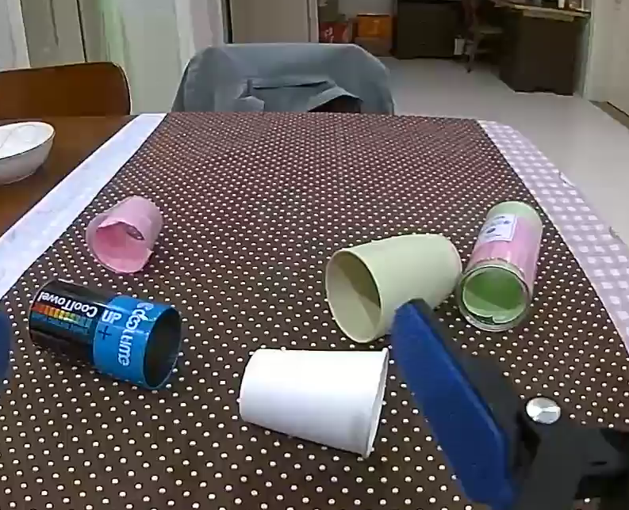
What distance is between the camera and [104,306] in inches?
13.07

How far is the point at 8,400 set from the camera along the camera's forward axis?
12.40 inches

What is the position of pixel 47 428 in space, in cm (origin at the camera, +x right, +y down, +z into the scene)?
(-18.4, 13.5, 30.2)

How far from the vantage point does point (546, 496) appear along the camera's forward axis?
6.2cm

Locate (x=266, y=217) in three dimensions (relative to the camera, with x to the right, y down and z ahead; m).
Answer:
(-0.056, -0.045, 0.575)

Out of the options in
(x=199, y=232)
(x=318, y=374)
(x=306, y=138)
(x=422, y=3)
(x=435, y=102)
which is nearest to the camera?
(x=318, y=374)

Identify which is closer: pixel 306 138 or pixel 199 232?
pixel 199 232

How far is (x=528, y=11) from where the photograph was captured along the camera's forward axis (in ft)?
10.88

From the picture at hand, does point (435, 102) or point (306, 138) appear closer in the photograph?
point (306, 138)

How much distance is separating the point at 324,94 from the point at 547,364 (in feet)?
2.82

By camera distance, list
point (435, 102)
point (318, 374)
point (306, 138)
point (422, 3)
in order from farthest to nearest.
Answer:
point (422, 3)
point (435, 102)
point (306, 138)
point (318, 374)

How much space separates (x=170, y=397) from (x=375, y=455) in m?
0.15

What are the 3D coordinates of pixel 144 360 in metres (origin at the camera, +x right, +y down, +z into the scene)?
(-0.113, 0.076, 0.318)

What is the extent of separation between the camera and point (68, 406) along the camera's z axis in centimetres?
32.3

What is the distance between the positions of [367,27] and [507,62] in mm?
1552

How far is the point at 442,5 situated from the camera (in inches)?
168.49

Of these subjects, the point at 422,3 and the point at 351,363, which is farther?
the point at 422,3

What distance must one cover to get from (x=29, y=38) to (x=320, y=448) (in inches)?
98.13

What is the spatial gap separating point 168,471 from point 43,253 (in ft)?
1.05

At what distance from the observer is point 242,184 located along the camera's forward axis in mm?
644

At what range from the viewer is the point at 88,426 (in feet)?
1.02

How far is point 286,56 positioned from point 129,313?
918 millimetres

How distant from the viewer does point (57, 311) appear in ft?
1.08
